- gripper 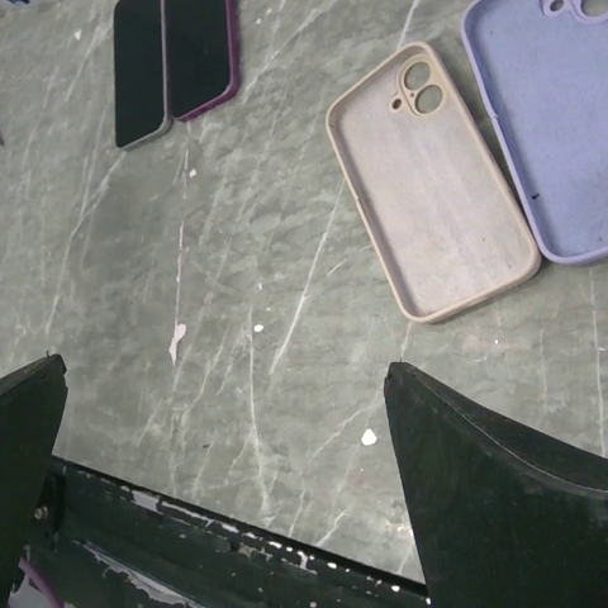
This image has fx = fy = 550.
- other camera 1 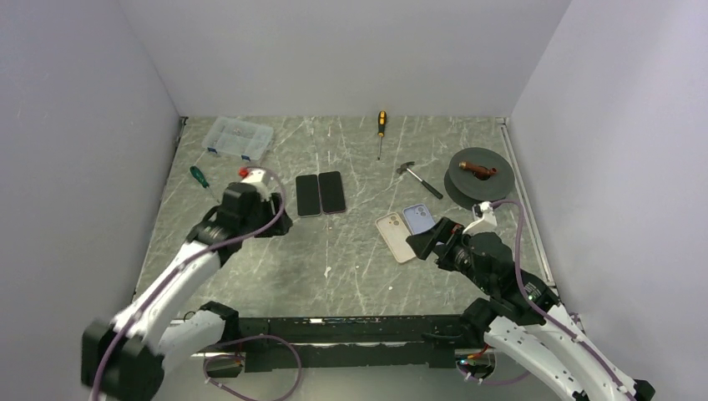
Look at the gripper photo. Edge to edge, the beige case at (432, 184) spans 7.7 cm.
